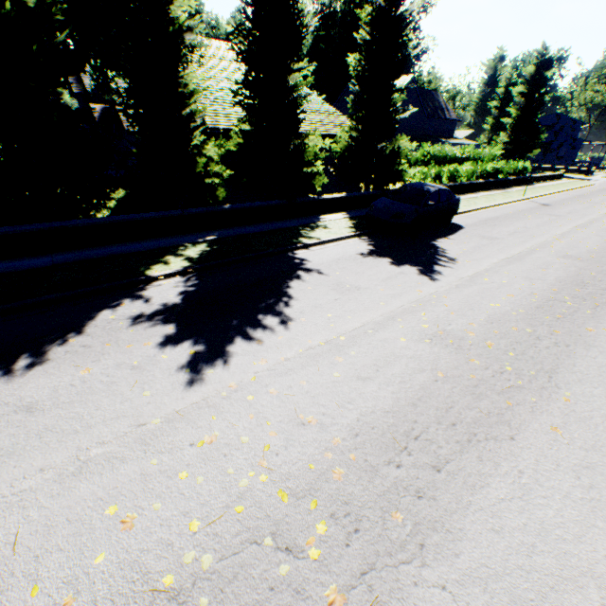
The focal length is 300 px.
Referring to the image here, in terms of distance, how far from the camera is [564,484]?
3260 mm

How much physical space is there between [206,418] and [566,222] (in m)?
19.0

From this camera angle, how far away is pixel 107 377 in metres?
4.42

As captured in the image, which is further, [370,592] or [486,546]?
[486,546]

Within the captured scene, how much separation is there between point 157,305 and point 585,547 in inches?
276

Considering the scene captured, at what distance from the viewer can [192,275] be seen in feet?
25.6

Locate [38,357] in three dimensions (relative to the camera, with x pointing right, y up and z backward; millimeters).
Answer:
(-4166, -857, -4770)

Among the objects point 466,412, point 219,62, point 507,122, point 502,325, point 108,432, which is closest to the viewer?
point 108,432

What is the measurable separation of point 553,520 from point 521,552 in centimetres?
56

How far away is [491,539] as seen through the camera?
2.78 m

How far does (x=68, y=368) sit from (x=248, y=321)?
2876 millimetres

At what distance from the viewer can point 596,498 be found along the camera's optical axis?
10.3ft

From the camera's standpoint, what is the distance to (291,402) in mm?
4117

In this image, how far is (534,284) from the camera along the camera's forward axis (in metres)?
7.97

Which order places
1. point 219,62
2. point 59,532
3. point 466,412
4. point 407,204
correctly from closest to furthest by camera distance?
point 59,532 → point 466,412 → point 407,204 → point 219,62

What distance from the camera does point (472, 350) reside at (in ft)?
17.4

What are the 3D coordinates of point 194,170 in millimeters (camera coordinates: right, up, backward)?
(-3740, 4557, -10453)

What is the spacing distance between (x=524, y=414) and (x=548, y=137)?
81112 mm

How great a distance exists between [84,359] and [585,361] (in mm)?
8265

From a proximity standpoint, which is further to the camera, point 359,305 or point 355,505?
point 359,305

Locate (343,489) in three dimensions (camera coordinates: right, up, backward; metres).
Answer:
(0.42, -1.92, -3.12)

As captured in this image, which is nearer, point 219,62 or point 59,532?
point 59,532

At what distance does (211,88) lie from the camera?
48.5ft
